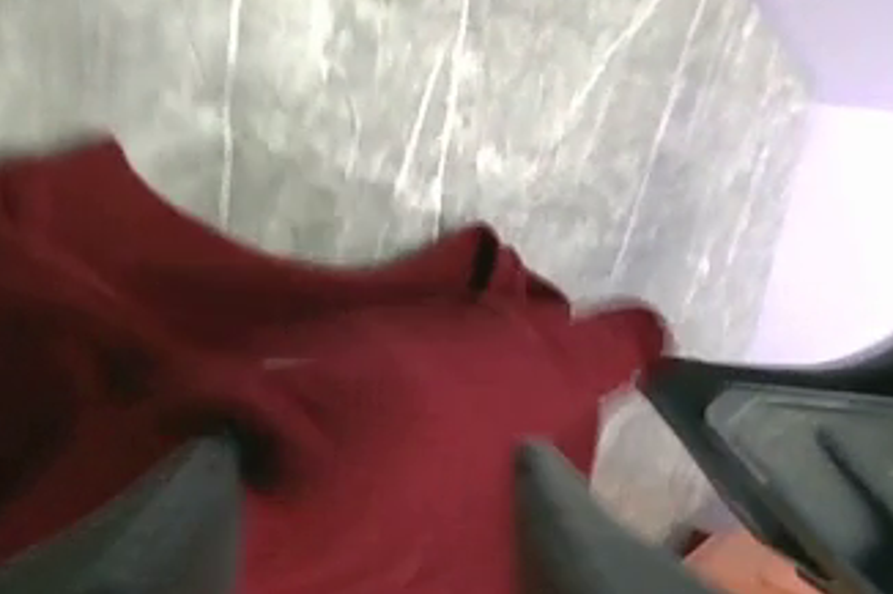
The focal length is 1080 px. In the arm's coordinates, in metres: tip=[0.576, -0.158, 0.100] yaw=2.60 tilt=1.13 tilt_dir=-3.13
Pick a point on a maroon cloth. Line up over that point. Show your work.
Maroon cloth: pixel (83, 327)
Going straight down, the gripper lands at: (33, 362)
Gap right in the picture ≈ 0.006 m
Gap up in the picture ≈ 0.006 m
Picture right, in the arm's axes = (cos(yaw), sin(yaw)) = (cos(2.60), sin(2.60)) = (-0.857, 0.516)
Picture up, in the arm's axes = (-sin(yaw), cos(yaw)) = (-0.516, -0.857)
Move = gap right × picture right + gap up × picture up = 0.006 × (-0.857, 0.516) + 0.006 × (-0.516, -0.857) = (-0.008, -0.002) m
Target = tip + move = (0.576, -0.158) + (-0.008, -0.002) = (0.568, -0.160) m
Length of the move = √((-0.008)² + (-0.002)²) = 0.008 m
Lined up to begin with (within 0.02 m)? 0.008 < 0.02, so yes
